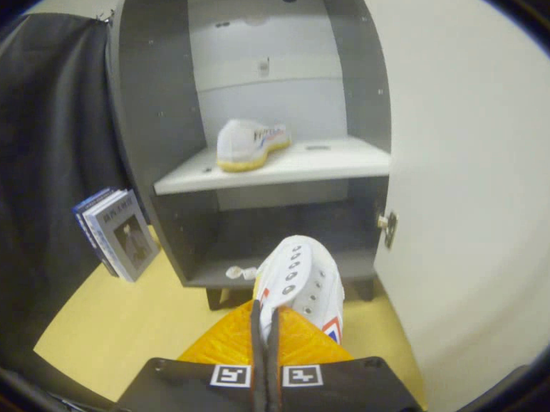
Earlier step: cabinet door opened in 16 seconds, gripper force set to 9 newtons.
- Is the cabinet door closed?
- No, it's open.
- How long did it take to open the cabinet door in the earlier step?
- 16 seconds
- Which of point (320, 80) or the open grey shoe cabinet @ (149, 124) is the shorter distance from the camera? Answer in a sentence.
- Weighing point (320, 80) against the open grey shoe cabinet @ (149, 124) for camera distance, the nearer is the open grey shoe cabinet @ (149, 124).
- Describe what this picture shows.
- A gripper with orange fingers holds a white shoe in front of an open grey cabinet, where another white shoe sits on a white shelf and some books stand on the floor to the left.
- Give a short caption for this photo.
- A gripper holding a white shoe by an open grey cabinet.
